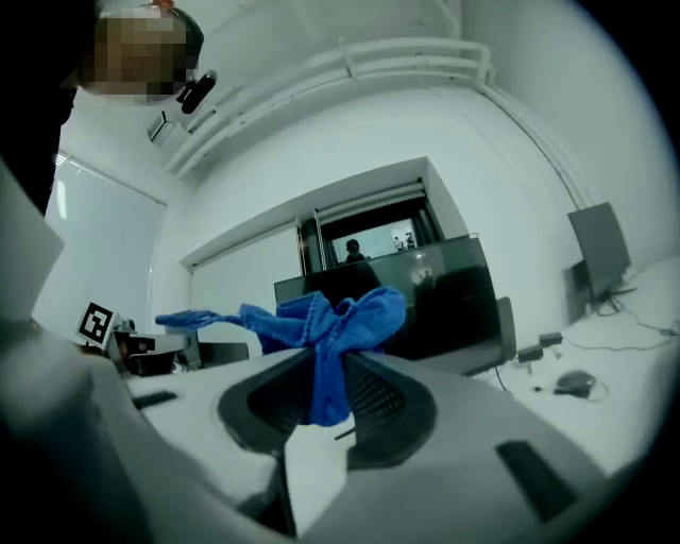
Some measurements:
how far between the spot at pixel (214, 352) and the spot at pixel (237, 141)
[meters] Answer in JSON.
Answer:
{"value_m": 2.190}
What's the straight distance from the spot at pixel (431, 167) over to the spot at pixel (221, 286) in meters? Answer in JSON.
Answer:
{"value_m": 1.612}
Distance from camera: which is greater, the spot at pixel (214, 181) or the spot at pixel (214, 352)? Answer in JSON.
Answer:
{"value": "spot at pixel (214, 181)"}
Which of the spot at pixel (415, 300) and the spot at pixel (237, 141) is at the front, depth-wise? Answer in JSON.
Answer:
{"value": "spot at pixel (415, 300)"}
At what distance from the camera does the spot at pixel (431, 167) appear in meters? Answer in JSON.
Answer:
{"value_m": 0.671}
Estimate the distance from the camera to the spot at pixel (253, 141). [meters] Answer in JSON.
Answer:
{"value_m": 1.288}
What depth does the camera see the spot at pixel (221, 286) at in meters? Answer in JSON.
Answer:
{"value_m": 1.125}
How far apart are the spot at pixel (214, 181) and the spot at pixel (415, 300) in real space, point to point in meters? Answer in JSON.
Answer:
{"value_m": 2.031}
